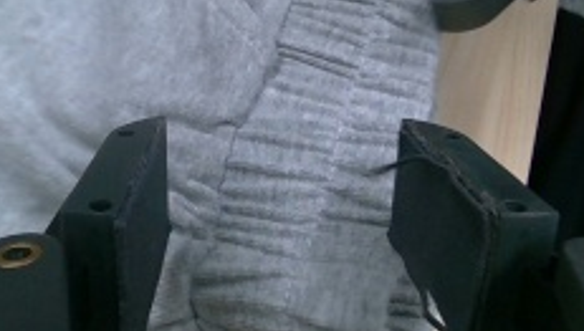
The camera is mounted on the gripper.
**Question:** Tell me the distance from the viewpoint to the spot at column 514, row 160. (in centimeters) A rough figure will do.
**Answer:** About 23cm.

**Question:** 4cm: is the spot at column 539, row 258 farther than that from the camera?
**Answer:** Yes.

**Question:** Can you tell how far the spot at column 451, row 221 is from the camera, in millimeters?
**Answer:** About 85mm.

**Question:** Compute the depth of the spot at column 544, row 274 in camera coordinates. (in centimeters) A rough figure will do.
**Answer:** About 8cm.

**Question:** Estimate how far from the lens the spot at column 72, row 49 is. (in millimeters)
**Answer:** About 163mm.

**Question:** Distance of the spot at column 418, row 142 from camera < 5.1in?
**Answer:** Yes.

